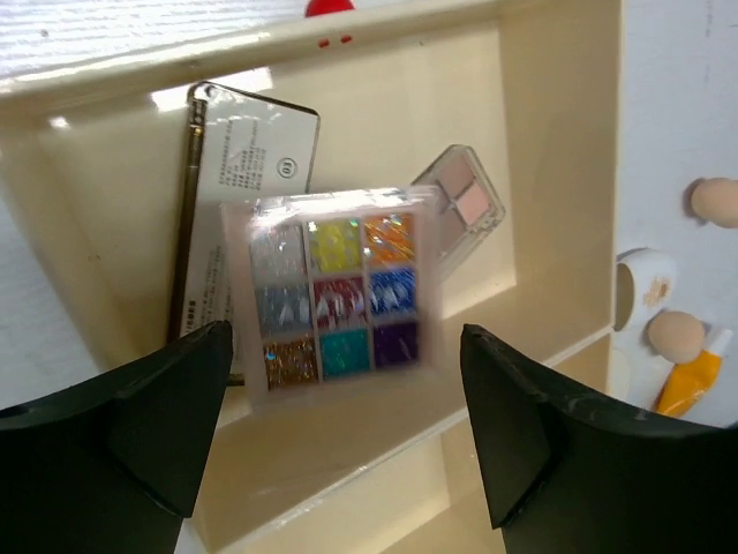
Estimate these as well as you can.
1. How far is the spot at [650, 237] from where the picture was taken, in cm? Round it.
Roughly 36 cm from the viewpoint.
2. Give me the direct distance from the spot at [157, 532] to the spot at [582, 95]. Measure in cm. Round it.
The distance is about 23 cm.
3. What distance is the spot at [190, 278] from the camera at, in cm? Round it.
It's 19 cm away.
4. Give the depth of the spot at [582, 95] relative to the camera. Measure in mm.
Estimated at 205 mm.
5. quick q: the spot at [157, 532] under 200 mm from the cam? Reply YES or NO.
YES
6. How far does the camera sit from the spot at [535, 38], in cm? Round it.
22 cm.
